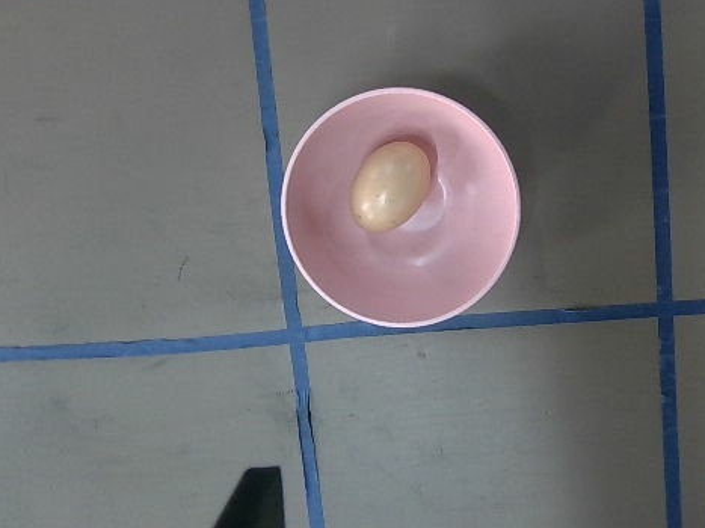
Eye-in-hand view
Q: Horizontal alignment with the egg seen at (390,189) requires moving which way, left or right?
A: left
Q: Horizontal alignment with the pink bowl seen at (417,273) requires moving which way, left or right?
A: left
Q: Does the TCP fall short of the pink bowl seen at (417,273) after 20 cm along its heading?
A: yes
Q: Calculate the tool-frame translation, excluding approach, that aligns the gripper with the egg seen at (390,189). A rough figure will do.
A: left: 4 cm; up: 5 cm
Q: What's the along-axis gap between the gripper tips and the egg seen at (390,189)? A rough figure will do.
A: around 26 cm
